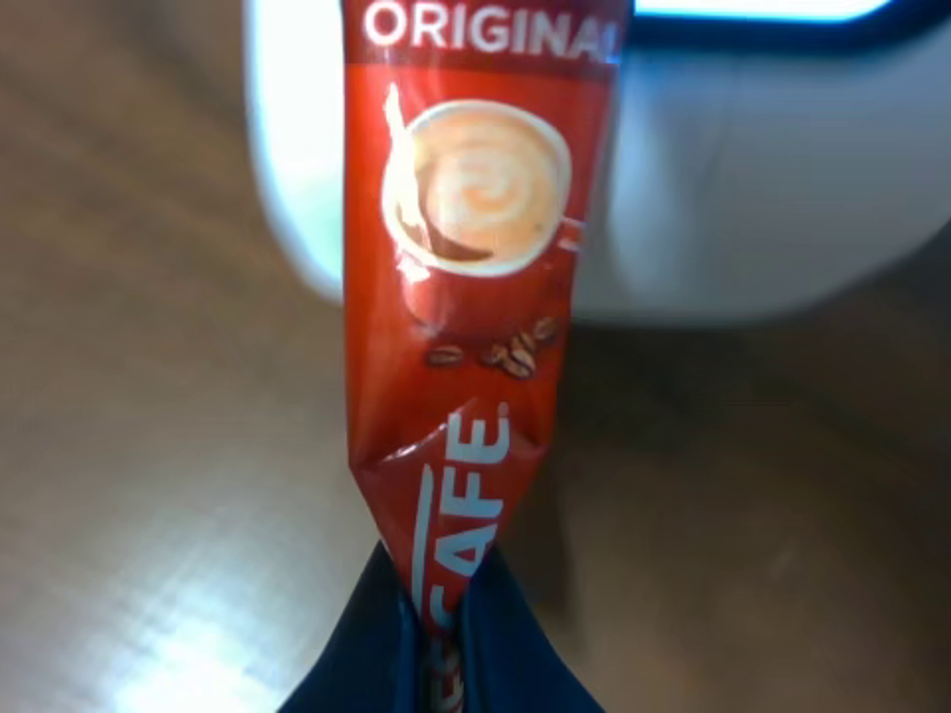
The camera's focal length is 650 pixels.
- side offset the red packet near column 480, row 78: Right: 0.5 centimeters.
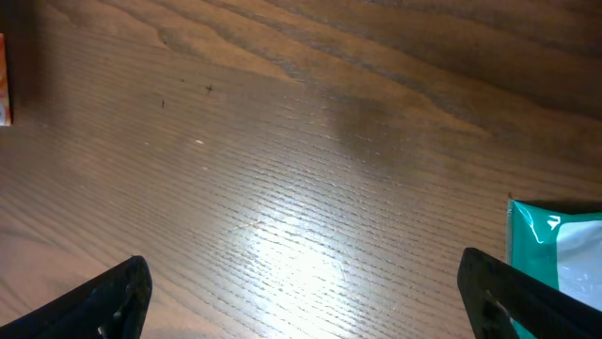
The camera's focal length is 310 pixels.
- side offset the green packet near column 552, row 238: Right: 12.0 centimeters.
